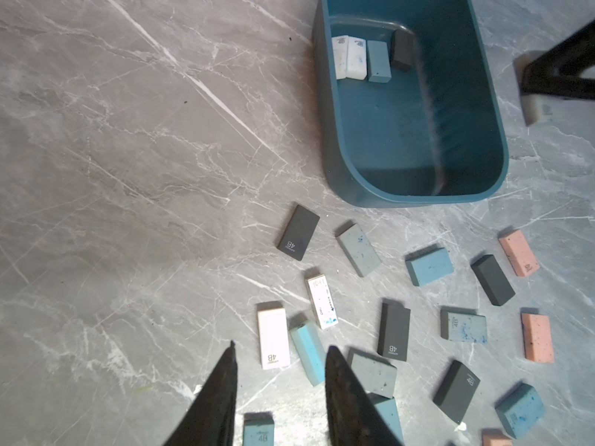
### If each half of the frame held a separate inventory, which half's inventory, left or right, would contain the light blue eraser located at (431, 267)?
Right.

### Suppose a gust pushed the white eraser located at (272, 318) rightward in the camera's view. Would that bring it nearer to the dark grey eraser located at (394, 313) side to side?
Yes.

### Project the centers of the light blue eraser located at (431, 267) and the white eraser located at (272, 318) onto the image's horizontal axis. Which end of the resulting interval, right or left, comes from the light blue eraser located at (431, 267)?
Right.

